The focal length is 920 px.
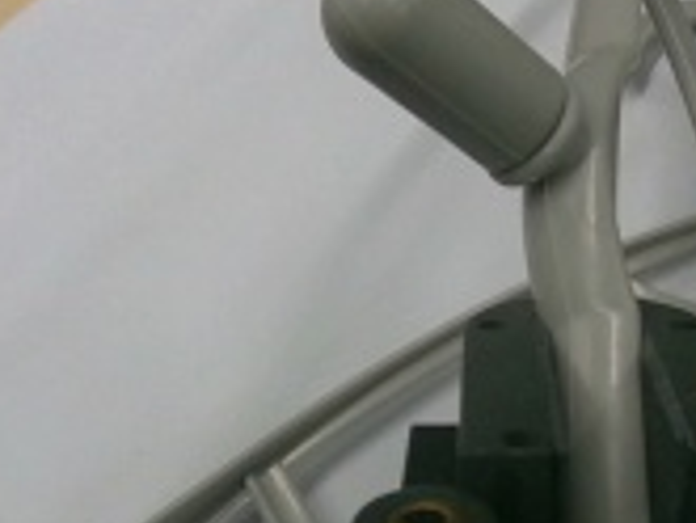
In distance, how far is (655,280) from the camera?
247mm

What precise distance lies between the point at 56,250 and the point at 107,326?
0.038m

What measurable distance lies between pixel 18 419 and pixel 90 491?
0.035 metres

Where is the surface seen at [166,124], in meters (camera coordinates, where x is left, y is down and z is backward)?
(0.060, -0.047, -0.333)

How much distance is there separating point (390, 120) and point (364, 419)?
110 mm

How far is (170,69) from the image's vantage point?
349 millimetres

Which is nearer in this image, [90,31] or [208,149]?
[208,149]

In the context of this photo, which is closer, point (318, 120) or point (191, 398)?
point (191, 398)

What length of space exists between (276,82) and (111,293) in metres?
0.094

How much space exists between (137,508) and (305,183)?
11.2cm

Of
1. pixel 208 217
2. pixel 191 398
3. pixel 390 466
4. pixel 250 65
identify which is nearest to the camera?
pixel 390 466

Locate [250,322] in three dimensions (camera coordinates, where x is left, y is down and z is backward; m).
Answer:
(0.027, 0.018, -0.274)

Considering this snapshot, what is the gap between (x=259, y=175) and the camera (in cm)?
30.8

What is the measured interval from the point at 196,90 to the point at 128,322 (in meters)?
0.096

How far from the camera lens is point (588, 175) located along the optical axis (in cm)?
9.7

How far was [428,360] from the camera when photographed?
0.247 m

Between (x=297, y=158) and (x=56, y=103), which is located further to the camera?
(x=56, y=103)

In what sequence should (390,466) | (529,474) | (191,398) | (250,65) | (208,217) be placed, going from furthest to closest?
(250,65) → (208,217) → (191,398) → (390,466) → (529,474)

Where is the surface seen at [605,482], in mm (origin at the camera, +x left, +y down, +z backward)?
(-23, 20, -80)

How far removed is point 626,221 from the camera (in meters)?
0.262

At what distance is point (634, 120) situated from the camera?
284 millimetres

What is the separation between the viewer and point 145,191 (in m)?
0.315

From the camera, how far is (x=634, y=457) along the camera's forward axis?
0.080 meters
